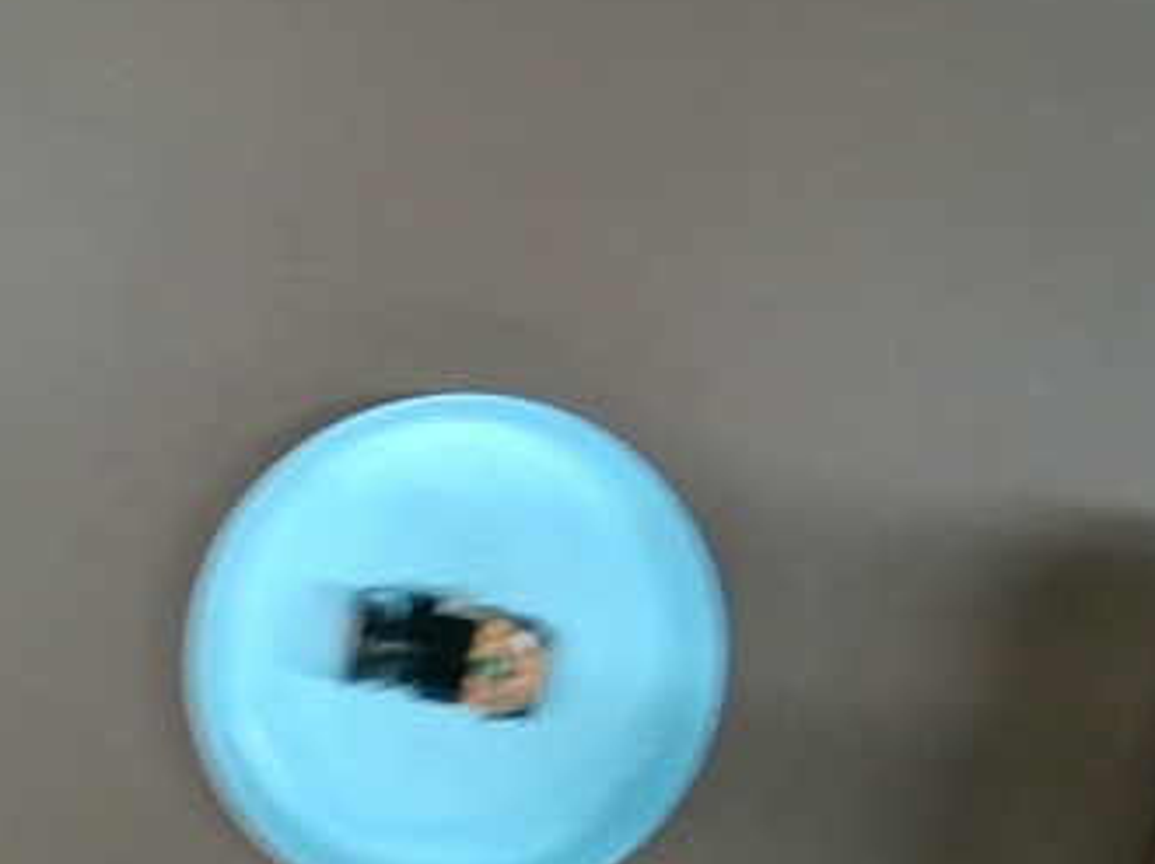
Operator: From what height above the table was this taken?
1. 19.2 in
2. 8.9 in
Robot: 1. 19.2 in
